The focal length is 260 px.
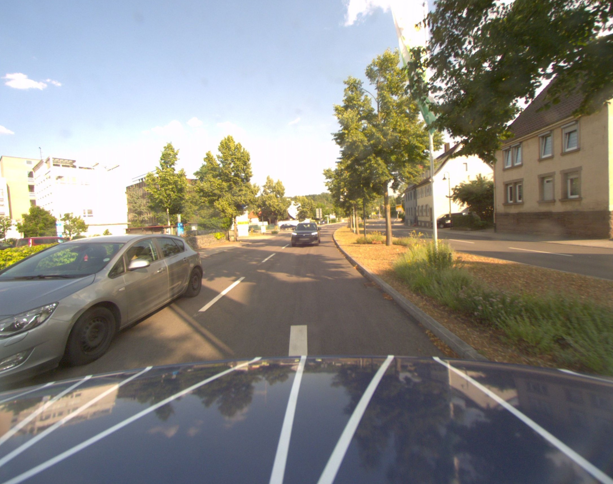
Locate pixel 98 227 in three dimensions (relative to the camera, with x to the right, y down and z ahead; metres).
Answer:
(-47.37, -3.27, 57.74)

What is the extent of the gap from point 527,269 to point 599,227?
11389mm

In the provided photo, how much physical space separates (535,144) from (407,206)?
36062mm

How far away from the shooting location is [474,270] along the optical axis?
7.68 meters

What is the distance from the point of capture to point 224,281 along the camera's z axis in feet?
25.7

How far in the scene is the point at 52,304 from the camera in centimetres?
286

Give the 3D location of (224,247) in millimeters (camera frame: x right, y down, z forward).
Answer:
(-6163, 362, 19117)

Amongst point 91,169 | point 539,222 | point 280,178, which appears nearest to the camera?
point 539,222

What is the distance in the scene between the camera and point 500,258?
34.5 ft

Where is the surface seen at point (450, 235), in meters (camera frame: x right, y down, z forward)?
(13.58, -0.66, 24.57)

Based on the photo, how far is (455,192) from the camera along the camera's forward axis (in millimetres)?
29741

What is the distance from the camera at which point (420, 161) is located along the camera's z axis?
12.1 metres

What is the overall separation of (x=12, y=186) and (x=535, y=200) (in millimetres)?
94773

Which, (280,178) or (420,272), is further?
(280,178)

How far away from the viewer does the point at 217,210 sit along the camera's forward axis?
20303 millimetres

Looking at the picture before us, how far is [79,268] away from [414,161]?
1278 cm

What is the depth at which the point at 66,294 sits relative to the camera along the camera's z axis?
305 cm

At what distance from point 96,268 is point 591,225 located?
21.8 meters

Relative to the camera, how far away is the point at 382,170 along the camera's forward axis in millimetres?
11391

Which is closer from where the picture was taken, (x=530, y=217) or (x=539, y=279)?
(x=539, y=279)

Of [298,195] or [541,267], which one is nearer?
[541,267]

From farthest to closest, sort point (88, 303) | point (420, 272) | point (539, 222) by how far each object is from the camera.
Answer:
point (539, 222) > point (420, 272) > point (88, 303)

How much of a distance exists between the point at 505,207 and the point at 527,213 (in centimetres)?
239
